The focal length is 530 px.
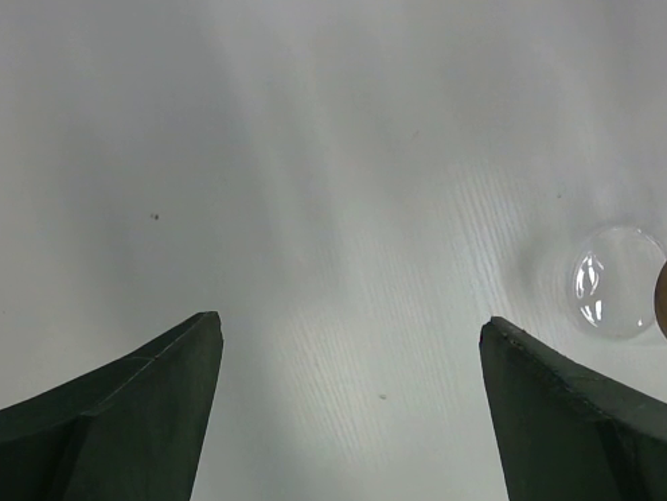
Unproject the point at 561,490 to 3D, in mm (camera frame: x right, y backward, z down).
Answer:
(40, -89, 42)

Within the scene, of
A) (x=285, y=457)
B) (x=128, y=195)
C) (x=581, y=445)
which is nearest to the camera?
(x=581, y=445)

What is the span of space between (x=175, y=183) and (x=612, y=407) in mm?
297

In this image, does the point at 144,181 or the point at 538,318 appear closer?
the point at 144,181

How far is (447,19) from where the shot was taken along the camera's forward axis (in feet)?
1.155

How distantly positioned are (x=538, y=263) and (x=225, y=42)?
258 millimetres

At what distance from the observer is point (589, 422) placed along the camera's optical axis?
7.8cm

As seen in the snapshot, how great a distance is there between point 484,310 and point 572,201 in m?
0.100

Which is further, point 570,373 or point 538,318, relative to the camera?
point 538,318

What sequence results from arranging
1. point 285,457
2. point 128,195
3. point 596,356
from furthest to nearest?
point 596,356, point 285,457, point 128,195

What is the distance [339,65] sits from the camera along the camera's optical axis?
1.128ft

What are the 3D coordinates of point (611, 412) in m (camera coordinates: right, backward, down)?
(0.043, -0.079, 0.025)

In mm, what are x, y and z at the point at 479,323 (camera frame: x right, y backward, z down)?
(102, -365, 52)

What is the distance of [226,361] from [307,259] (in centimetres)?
8.5

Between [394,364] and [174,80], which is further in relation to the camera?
[394,364]

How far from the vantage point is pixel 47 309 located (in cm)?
32.6

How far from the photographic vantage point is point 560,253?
371mm

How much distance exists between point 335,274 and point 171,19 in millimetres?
189

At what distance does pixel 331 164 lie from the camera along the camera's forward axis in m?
0.346

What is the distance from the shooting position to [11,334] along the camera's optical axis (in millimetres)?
324

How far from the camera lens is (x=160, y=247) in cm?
33.4

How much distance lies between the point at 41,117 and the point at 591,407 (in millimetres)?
340

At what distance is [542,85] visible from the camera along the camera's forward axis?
0.363 metres
